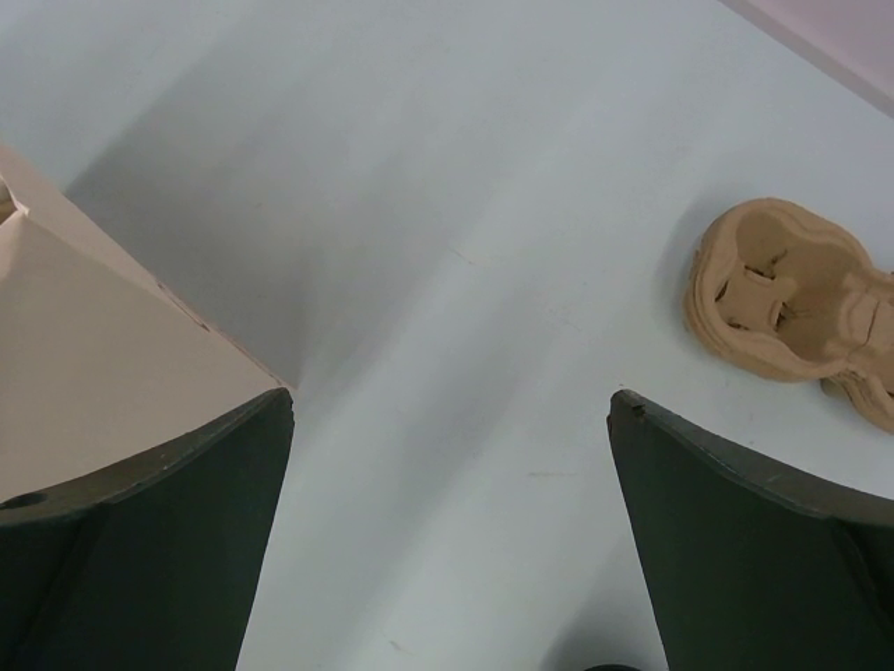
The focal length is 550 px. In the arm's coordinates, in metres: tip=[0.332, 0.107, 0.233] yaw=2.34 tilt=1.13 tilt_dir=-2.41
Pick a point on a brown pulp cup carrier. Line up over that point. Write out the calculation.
Brown pulp cup carrier: pixel (789, 301)
Where the gripper would land: (424, 443)
Gap right in the picture ≈ 0.247 m
Gap up in the picture ≈ 0.094 m
Picture right, in the arm's axes = (cos(yaw), sin(yaw)) = (cos(2.34), sin(2.34)) = (-0.696, 0.718)
Picture up, in the arm's axes = (-sin(yaw), cos(yaw)) = (-0.718, -0.696)
Move = gap right × picture right + gap up × picture up = 0.247 × (-0.696, 0.718) + 0.094 × (-0.718, -0.696) = (-0.239, 0.112) m
Goal = tip + move = (0.332, 0.107) + (-0.239, 0.112) = (0.093, 0.219) m
Length of the move = √((-0.239)² + 0.112²) = 0.264 m
Lined up to begin with (within 0.02 m)? 0.264 ≥ 0.02, so no
